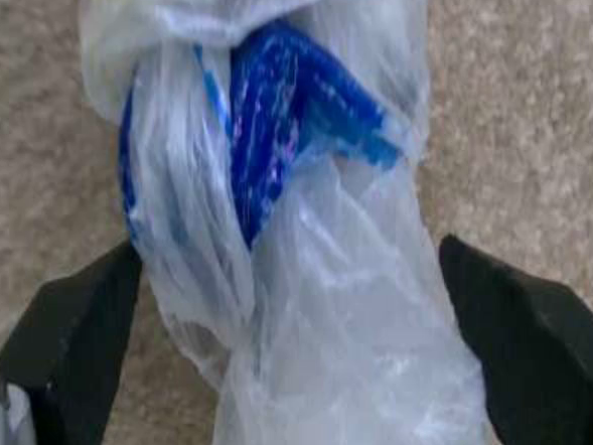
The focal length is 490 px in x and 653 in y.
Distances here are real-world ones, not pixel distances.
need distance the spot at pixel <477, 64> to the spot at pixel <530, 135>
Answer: 26 mm
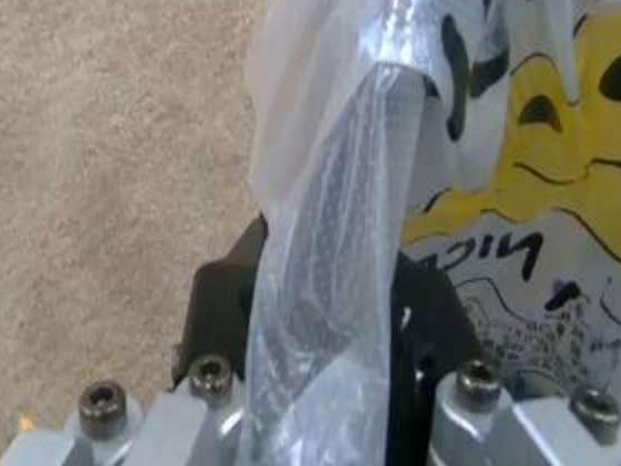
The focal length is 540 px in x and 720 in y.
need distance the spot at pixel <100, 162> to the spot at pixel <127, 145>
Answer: 21 mm
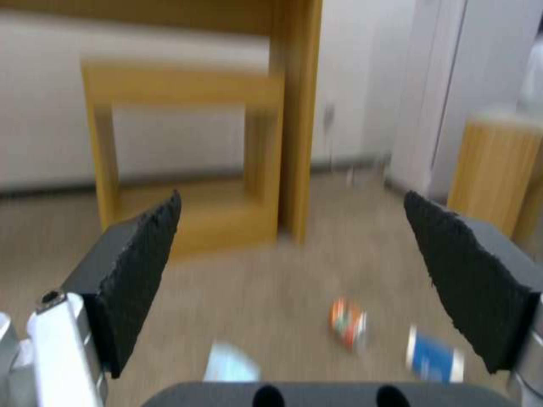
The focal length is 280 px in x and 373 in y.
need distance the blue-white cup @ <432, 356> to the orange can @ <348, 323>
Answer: 194 mm
